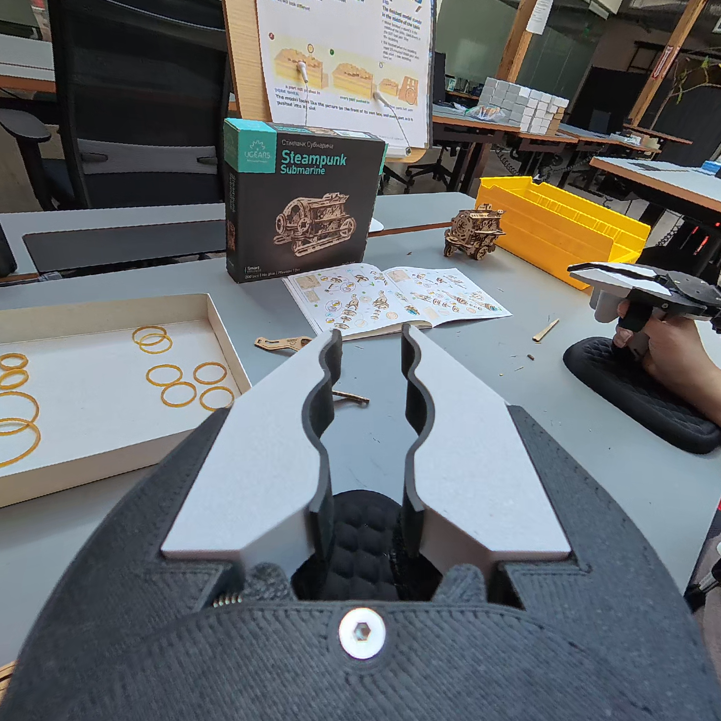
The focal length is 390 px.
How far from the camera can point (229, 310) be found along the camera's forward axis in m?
0.441

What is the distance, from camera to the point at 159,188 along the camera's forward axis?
4.190ft

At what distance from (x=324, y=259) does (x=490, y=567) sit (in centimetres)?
51.2

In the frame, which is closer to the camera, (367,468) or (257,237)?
(367,468)

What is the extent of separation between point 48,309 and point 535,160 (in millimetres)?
4681

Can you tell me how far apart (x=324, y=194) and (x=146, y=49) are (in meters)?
0.943

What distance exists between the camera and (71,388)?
31.8cm

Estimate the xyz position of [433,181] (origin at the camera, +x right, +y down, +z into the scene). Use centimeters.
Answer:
(78.9, -188.6, 406.8)

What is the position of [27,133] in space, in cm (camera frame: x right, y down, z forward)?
(-85.5, -58.6, 103.8)

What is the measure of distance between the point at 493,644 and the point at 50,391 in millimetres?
371

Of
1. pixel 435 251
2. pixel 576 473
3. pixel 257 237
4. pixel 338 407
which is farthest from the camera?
pixel 435 251

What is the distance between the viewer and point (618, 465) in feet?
1.205

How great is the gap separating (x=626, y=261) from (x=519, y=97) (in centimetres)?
299.6

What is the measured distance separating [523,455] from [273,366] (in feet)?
1.074

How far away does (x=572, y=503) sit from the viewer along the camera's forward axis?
6.9 centimetres

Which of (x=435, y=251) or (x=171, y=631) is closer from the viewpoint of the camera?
(x=171, y=631)

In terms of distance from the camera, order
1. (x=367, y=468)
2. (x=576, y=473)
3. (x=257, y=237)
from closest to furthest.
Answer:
1. (x=576, y=473)
2. (x=367, y=468)
3. (x=257, y=237)

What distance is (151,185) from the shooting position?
1.256 m

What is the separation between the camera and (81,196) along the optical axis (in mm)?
1111

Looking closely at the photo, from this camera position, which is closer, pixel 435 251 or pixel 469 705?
pixel 469 705

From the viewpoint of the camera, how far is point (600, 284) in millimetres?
428

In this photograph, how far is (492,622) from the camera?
0.050m

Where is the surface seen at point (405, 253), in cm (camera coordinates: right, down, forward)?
(7.9, -18.1, 65.7)
